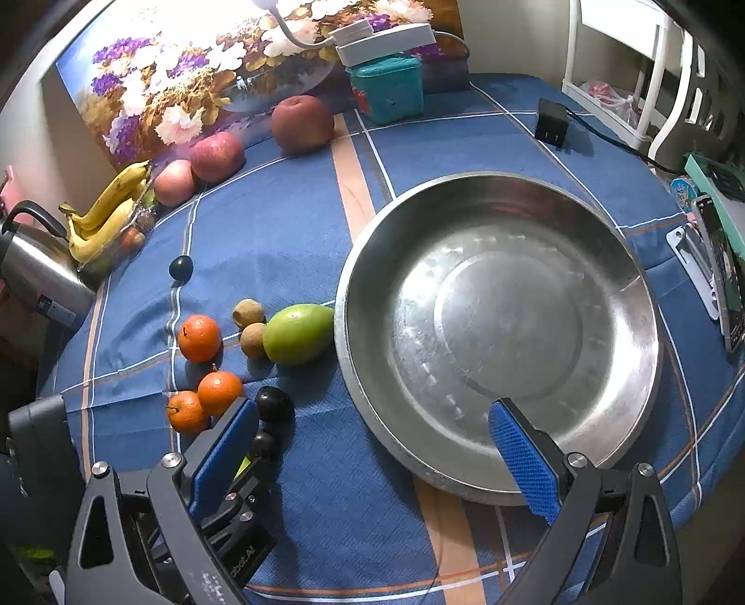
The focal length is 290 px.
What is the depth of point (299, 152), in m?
0.303
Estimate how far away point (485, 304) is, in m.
0.193
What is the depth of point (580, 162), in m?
0.228
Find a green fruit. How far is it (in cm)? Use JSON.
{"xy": [301, 330], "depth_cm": 17.8}
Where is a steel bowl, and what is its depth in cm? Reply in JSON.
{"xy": [484, 286], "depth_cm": 19.8}
